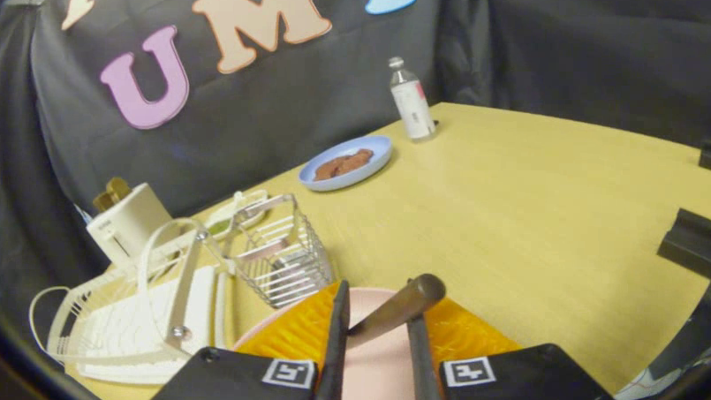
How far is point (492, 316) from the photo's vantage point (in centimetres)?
17.8

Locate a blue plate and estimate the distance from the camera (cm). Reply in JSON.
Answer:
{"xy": [374, 166], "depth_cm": 51.3}

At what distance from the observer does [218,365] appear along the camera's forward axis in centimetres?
6.6

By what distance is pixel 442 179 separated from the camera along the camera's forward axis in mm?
422

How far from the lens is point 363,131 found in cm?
87.6

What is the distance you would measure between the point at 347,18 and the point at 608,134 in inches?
31.06

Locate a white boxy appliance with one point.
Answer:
(128, 221)

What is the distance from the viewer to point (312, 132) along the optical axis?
2.756ft

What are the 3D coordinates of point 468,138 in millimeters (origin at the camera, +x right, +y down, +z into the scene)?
(227, -141, 537)

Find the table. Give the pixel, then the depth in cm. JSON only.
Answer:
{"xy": [534, 225], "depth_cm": 24.5}

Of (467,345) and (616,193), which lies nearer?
(467,345)

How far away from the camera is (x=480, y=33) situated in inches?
31.15

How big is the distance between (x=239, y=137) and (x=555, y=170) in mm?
786

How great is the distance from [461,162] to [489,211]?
0.178 meters

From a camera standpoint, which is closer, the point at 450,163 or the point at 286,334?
the point at 286,334

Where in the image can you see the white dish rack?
(137, 318)

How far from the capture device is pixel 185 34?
0.599 metres

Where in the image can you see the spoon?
(397,307)

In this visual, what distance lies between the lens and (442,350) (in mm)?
85

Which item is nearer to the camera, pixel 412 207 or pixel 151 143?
pixel 412 207

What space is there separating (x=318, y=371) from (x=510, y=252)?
0.709ft

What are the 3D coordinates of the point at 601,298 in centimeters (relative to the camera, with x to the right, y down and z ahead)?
(16.7, 8.7, 13.5)

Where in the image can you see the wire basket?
[283,256]
